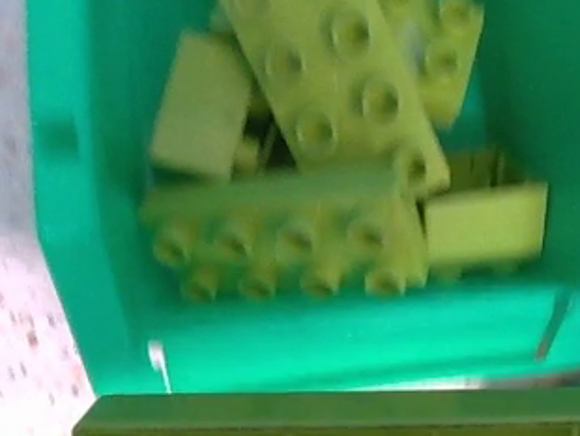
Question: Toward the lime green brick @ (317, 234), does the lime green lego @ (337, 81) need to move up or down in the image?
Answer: down

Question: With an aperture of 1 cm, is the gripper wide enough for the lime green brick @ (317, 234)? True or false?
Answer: false

